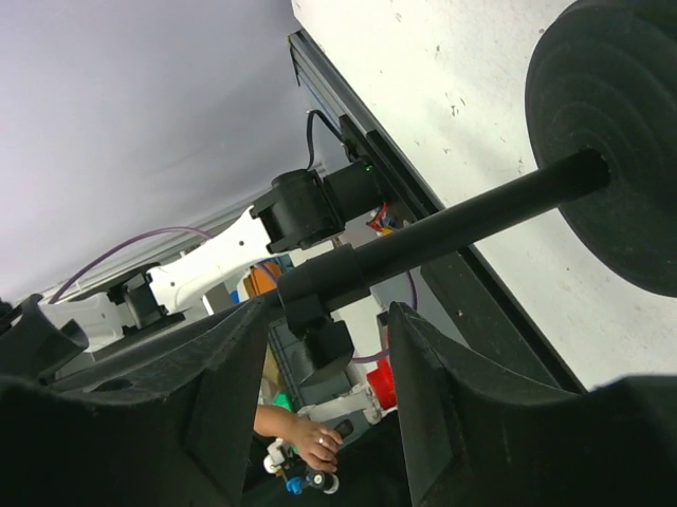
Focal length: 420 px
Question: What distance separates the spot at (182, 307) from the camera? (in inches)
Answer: Around 21.9 in.

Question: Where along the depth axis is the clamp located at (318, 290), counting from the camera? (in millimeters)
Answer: Around 150 mm.

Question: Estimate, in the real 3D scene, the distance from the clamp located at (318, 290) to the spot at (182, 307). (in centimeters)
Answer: Around 45.6 cm.

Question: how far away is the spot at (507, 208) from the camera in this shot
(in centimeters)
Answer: Around 14.7 cm.

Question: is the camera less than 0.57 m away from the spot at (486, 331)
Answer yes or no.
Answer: Yes.

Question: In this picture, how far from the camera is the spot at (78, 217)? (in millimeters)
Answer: Around 720 mm.

